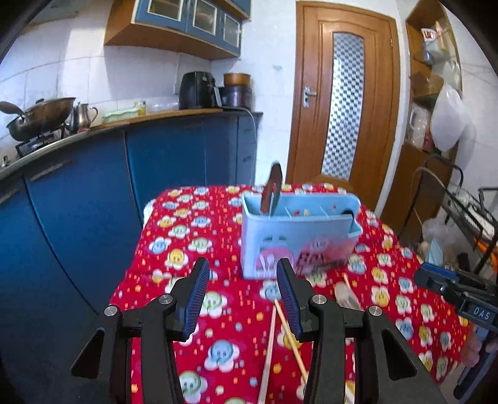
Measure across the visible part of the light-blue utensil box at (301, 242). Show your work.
True span: about 12.1 cm
Edges: (300, 194), (302, 274)
Apparent span = sqrt((302 - 300)^2 + (274 - 194)^2) = 80 px
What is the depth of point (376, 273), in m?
0.27
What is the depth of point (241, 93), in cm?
127.6
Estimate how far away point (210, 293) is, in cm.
24.5
